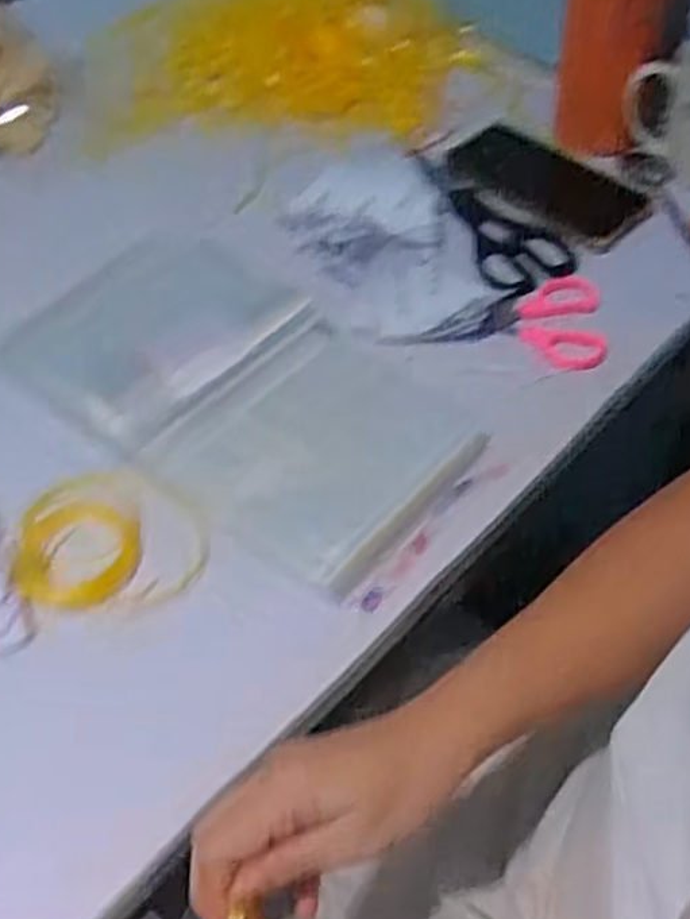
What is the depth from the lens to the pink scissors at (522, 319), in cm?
65.1
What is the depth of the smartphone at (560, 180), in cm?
73.6
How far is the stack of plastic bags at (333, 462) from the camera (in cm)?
57.4
